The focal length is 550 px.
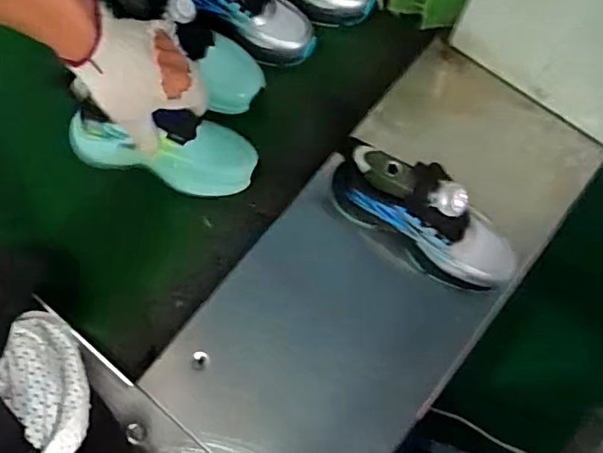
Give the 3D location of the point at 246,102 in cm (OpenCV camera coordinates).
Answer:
(-6.5, -14.5, 64.5)

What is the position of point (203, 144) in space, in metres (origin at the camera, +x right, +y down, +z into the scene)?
(-0.106, -0.088, 0.591)

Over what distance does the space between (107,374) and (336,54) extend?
472mm

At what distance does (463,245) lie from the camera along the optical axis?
556 millimetres

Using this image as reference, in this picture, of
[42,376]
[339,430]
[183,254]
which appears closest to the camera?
[42,376]

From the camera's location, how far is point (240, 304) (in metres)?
0.596

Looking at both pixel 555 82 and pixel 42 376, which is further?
pixel 555 82

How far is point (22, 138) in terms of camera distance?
2.065 ft

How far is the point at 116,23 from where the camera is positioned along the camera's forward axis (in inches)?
19.01

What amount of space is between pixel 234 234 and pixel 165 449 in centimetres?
23.7

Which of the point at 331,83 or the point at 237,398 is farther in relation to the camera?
the point at 331,83

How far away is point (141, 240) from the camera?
619 mm

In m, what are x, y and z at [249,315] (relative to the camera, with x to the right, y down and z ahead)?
(-0.056, 0.096, 0.596)

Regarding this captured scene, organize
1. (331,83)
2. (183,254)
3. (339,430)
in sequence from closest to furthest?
(339,430) → (183,254) → (331,83)

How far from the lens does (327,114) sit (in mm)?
674

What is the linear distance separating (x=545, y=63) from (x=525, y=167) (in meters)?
0.112

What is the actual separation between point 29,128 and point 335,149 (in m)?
0.358

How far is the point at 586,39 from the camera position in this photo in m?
0.581

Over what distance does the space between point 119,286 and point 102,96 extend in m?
0.211

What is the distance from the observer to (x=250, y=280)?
60.5cm

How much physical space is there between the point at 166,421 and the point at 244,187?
0.256 m

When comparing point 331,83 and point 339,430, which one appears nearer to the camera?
point 339,430

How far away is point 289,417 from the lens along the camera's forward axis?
563 mm
